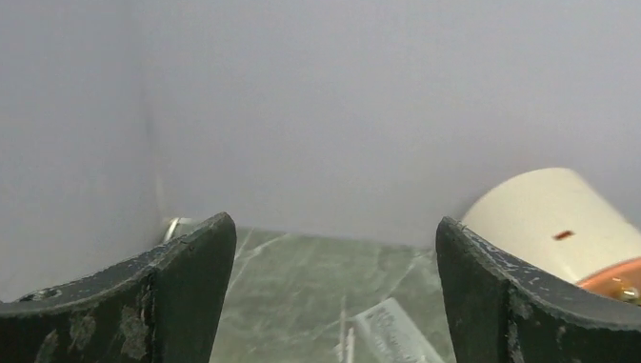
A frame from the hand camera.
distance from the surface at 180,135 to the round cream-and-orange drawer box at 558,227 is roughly 0.534 meters
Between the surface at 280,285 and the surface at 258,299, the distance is 0.041 meters.
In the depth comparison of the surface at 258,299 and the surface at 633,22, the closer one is the surface at 633,22.
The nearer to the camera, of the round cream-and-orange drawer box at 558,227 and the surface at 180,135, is the round cream-and-orange drawer box at 558,227.
